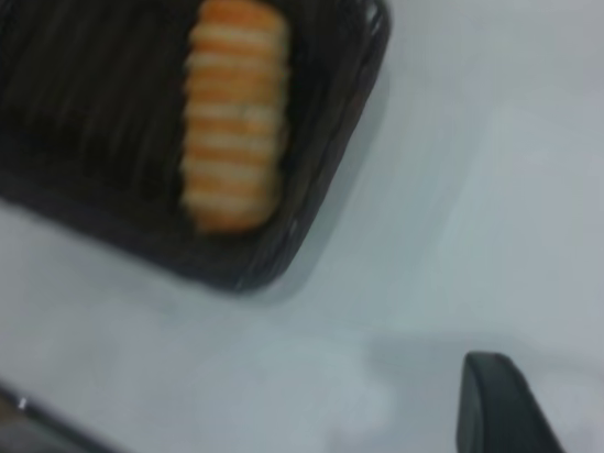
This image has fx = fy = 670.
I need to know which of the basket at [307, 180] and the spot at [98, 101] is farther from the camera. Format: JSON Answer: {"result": "spot at [98, 101]"}
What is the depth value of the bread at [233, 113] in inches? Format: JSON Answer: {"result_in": 16}
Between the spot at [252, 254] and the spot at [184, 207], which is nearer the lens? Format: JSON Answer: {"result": "spot at [252, 254]"}
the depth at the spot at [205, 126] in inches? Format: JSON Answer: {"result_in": 16}
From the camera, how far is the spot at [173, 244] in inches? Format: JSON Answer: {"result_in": 14}
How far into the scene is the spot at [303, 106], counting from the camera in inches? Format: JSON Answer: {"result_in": 17}
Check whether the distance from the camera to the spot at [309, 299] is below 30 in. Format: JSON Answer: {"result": true}
